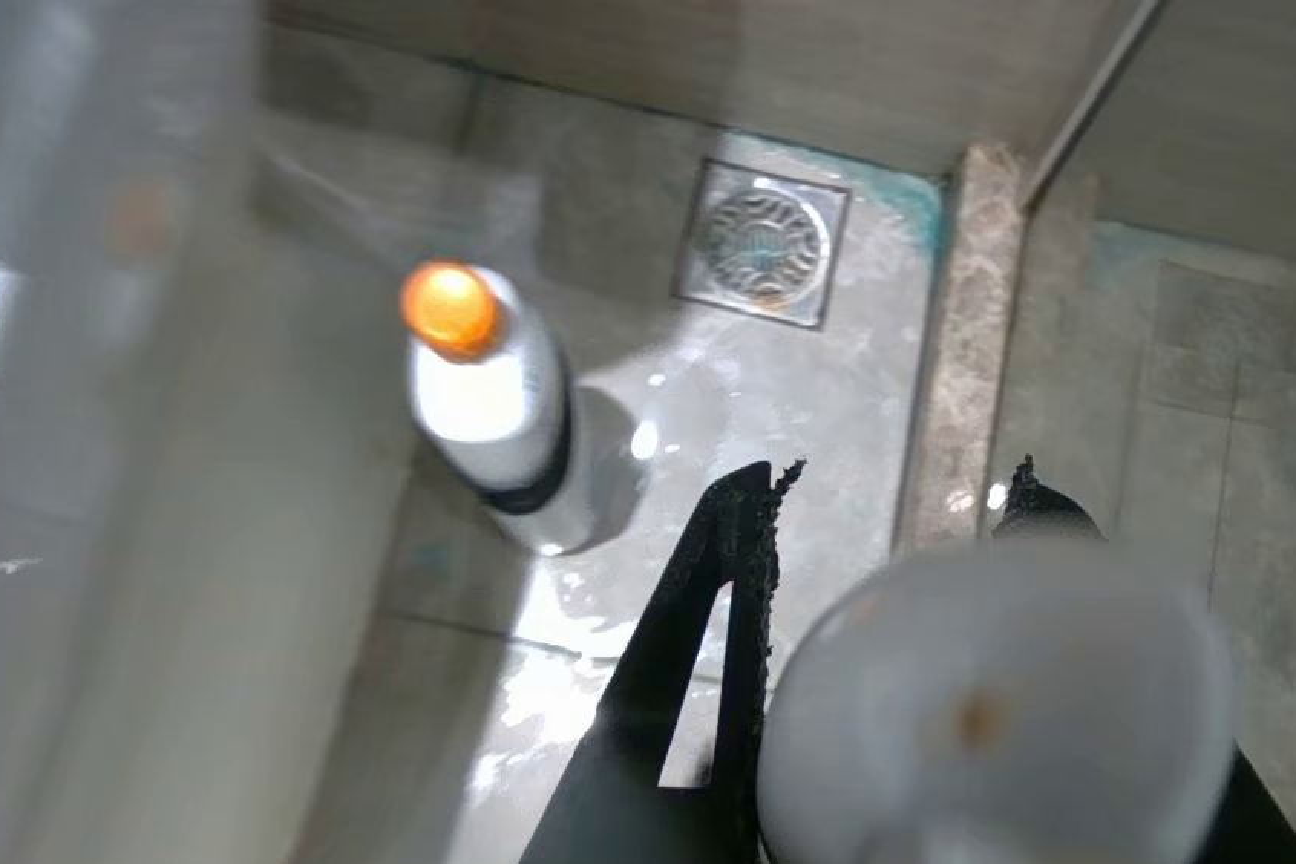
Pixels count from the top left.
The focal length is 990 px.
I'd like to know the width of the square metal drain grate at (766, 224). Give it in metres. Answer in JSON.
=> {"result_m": 0.102}
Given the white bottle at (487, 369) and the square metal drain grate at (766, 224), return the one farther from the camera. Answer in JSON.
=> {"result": "square metal drain grate"}
